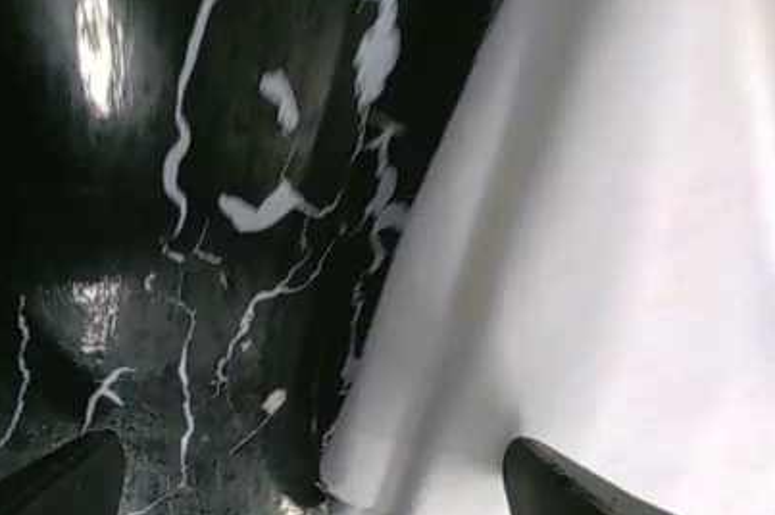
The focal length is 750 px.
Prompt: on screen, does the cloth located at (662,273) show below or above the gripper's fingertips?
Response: Above.

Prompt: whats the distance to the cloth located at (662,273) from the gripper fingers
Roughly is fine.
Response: About 8 cm.

